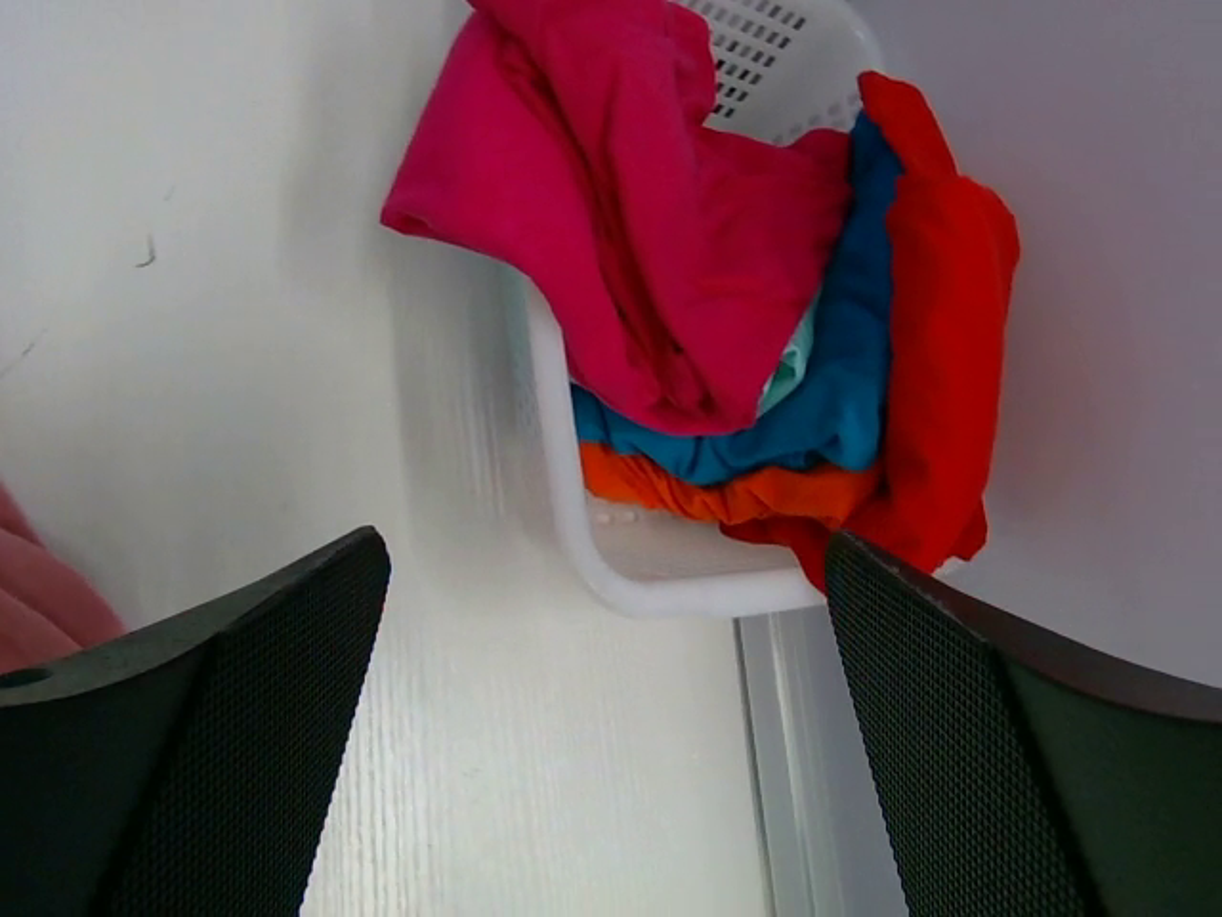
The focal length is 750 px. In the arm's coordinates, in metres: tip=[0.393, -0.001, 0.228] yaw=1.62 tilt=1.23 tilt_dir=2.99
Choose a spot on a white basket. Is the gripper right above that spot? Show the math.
White basket: at (791, 56)
Spot straight below the gripper: (369, 621)
Gap right in the image ≈ 0.203 m
Gap up in the image ≈ 0.348 m
Image right, in the arm's axes = (cos(yaw), sin(yaw)) = (cos(1.62), sin(1.62)) = (-0.049, 0.999)
Image up, in the arm's axes = (-sin(yaw), cos(yaw)) = (-0.999, -0.049)
Move = gap right × image right + gap up × image up = 0.203 × (-0.049, 0.999) + 0.348 × (-0.999, -0.049) = (-0.358, 0.186) m
New position = tip + move = (0.393, -0.001) + (-0.358, 0.186) = (0.035, 0.185) m
Distance to move = √((-0.358)² + 0.186²) = 0.403 m
Lined up (within 0.02 m)? 0.403 ≥ 0.02, so no
